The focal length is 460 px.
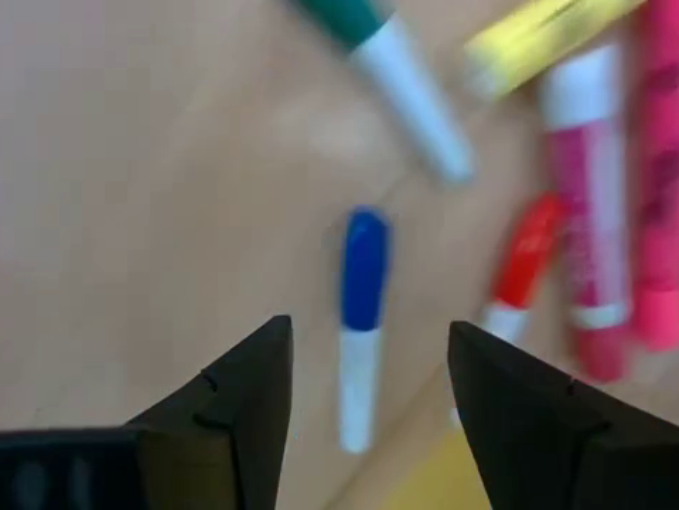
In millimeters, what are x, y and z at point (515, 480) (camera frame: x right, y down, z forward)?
(29, 38, 76)

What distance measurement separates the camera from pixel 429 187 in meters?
0.146

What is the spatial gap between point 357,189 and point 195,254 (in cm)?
5.2

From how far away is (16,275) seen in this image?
0.403 ft

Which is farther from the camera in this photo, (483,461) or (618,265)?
(618,265)

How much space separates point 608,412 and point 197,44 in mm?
119

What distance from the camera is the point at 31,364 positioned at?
13.1 cm

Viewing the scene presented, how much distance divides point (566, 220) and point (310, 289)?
0.087 m

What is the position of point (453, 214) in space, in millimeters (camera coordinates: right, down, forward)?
(37, -13, 151)

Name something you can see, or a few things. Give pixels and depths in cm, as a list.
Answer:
- blue-capped white marker (360, 333): 14.4 cm

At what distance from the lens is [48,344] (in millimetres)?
131

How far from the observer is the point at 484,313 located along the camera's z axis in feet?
0.548

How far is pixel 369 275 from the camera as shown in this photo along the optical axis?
0.455 ft

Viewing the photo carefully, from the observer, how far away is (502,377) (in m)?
0.079

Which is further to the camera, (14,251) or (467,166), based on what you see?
(467,166)

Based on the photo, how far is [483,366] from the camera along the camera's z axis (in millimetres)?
86

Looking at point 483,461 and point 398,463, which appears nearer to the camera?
point 483,461

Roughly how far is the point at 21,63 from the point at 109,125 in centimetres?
2.3
